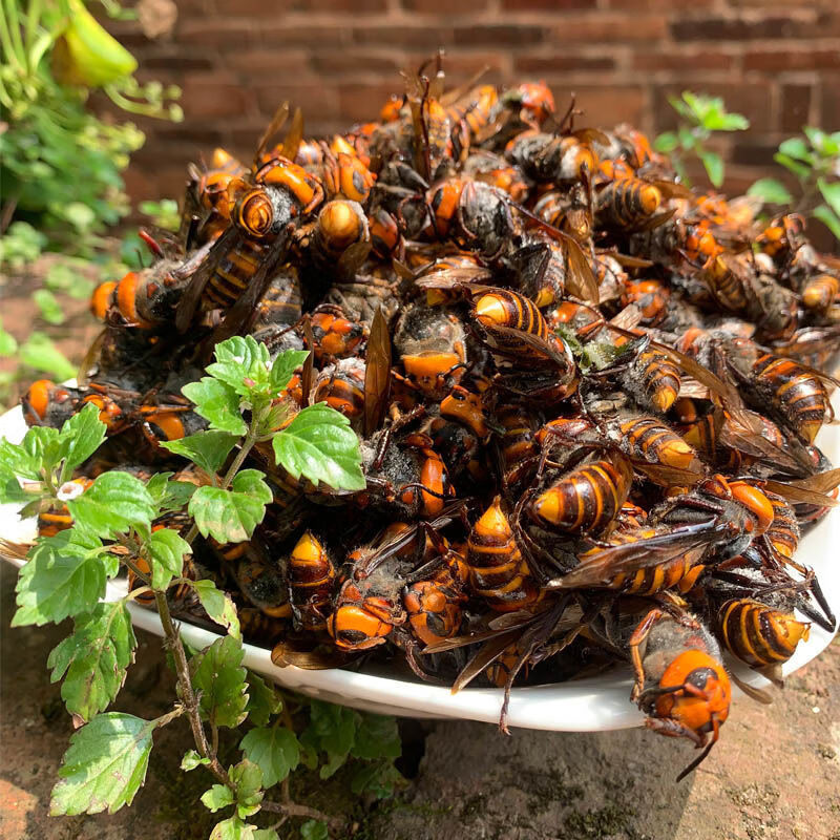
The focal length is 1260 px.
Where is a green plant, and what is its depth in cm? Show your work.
Position in the image: (698, 133)
Opposite edges: (685, 182), (709, 97)
Size in pixels = √((709 − 685)² + (182 − 97)²) = 88 px
Physical size ≈ 3.5 cm
Distance = focal length × physical size / size in pixels = 1260 × 3.5 / 88 = 50.1 cm
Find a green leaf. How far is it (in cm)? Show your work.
Position in the image: (95, 658)
Opposite edges: (72, 713), (118, 601)
Size in pixels = √((118 − 72)² + (713 − 601)²) = 121 px
Physical size ≈ 2.7 cm
Distance = focal length × physical size / size in pixels = 1260 × 2.7 / 121 = 28.1 cm
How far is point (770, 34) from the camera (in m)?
0.634
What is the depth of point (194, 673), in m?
0.302
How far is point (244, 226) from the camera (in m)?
0.323
